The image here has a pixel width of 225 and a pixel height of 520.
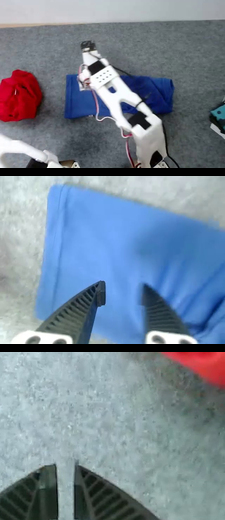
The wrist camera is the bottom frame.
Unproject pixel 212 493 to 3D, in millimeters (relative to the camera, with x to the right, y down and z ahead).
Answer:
(66, 38, 251)

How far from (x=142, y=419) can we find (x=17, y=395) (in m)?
0.087

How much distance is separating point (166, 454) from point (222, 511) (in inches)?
2.10

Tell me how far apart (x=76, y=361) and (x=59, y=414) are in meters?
0.038

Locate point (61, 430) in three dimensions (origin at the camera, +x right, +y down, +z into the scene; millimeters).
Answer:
(-35, -3, 245)

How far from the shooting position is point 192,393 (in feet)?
0.786

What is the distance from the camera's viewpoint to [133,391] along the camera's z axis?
0.239 meters

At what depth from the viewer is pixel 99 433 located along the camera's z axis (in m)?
0.245

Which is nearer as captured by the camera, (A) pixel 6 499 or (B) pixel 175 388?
(A) pixel 6 499

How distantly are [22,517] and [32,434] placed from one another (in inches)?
5.78

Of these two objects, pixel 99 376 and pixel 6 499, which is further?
pixel 99 376

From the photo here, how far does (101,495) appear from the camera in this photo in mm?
117

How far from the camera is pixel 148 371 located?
0.237m

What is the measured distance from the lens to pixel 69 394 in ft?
0.787

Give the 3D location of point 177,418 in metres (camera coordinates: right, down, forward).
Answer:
(0.043, -0.012, 0.243)

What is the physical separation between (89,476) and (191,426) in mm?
132

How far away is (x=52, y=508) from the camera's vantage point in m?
0.123

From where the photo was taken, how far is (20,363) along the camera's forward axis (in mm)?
236

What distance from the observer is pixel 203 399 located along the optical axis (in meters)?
0.240

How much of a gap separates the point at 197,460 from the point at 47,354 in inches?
4.84
